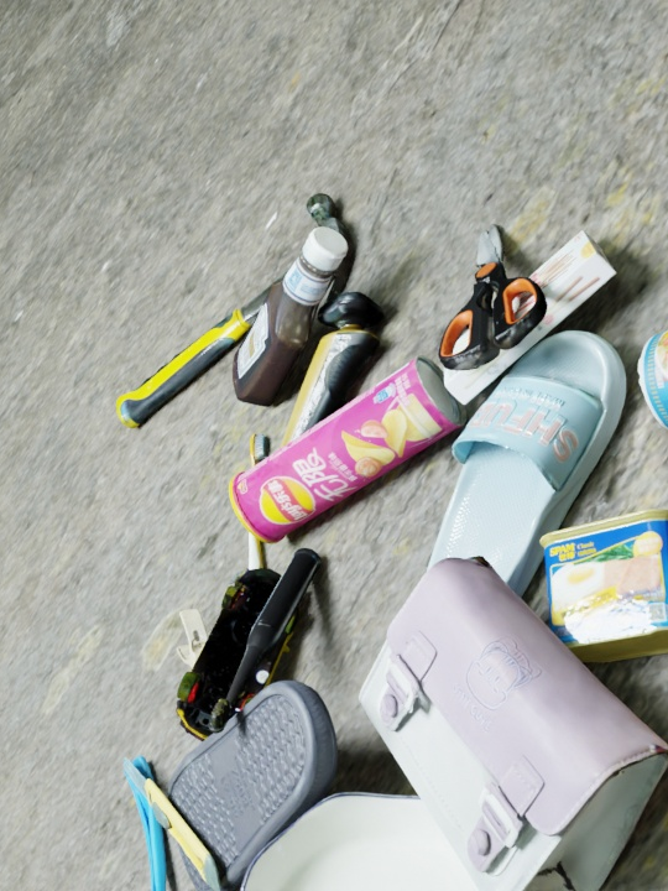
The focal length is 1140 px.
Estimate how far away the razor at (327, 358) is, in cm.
104.4
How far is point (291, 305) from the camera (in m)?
1.031
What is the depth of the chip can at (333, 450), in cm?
97.5
